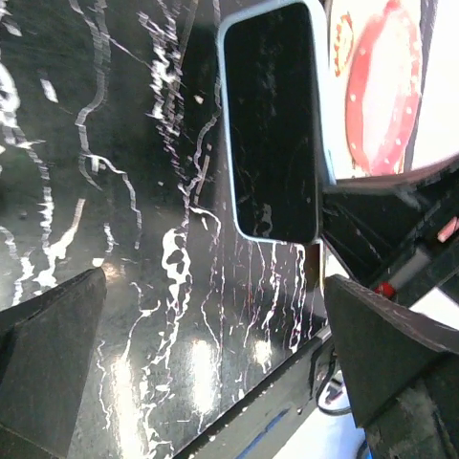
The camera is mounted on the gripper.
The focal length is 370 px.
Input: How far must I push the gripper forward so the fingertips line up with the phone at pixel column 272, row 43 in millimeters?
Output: 134 mm
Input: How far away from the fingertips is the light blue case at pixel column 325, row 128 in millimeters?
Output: 126 mm
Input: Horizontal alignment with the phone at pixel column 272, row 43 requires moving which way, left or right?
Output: Right
